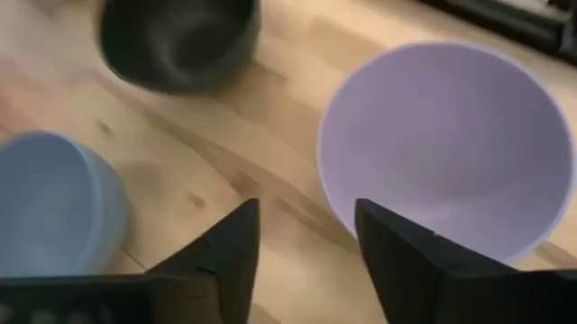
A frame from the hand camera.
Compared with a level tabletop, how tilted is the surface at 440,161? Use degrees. Approximately 23°.
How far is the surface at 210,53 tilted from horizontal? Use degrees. Approximately 7°.
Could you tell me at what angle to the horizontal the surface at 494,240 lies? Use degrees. Approximately 73°.
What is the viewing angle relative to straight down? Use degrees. Approximately 14°.
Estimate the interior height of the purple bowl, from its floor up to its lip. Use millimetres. Approximately 64 millimetres.
